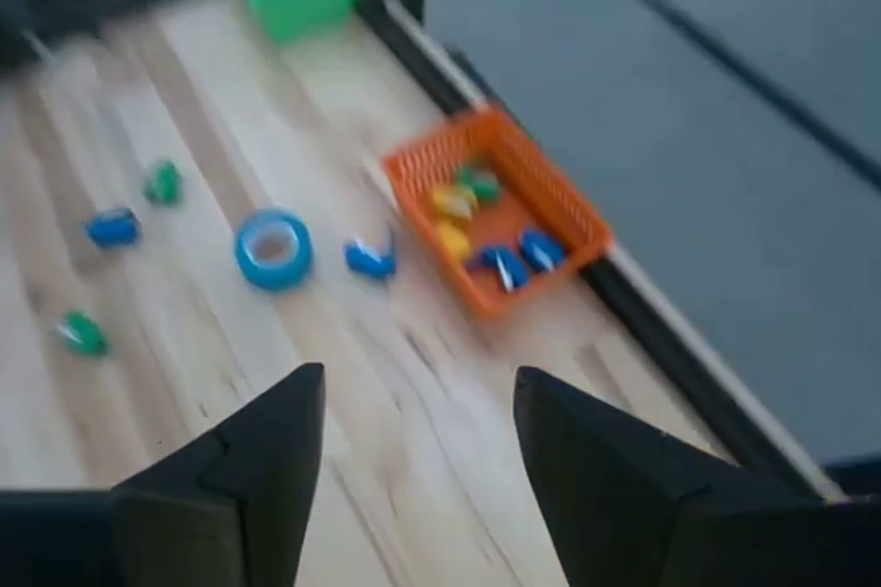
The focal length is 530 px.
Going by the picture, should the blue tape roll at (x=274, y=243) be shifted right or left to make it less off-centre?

right

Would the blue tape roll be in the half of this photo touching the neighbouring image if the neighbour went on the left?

yes

